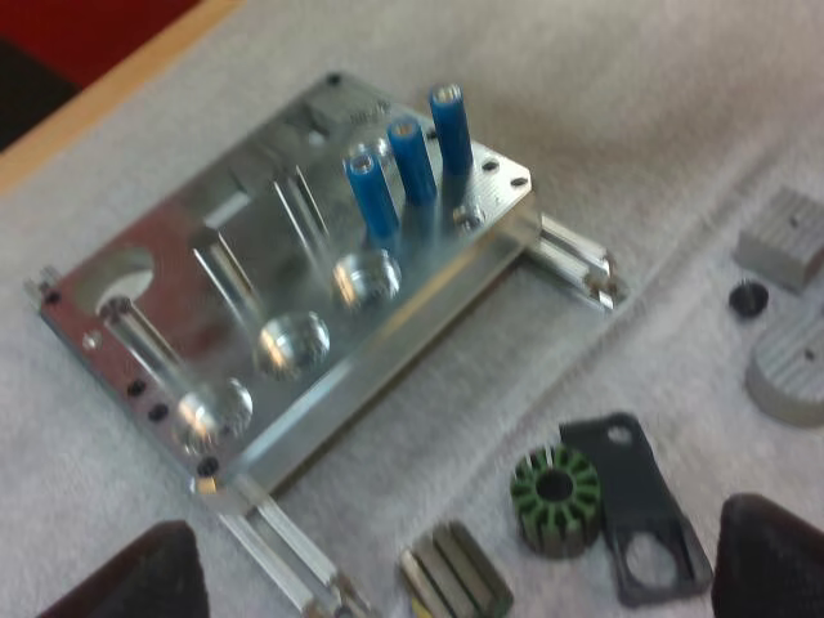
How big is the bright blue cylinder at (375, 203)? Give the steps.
Physical size ≈ 4.9 cm
Edge pixels: (357, 153), (387, 236)
Size in pixels = √((387 − 357)² + (236 − 153)²) = 88 px
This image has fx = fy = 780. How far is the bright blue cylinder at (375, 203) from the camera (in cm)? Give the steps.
Distance = focal length × physical size / size in pixels = 780 × 4.9 / 88 = 43.4 cm
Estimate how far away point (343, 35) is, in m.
0.65
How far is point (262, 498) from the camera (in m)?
0.40
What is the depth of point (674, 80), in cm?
54.1
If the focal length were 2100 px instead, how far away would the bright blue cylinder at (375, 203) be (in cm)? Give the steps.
Distance = focal length × physical size / size in pixels = 2100 × 4.9 / 88 = 116.9 cm
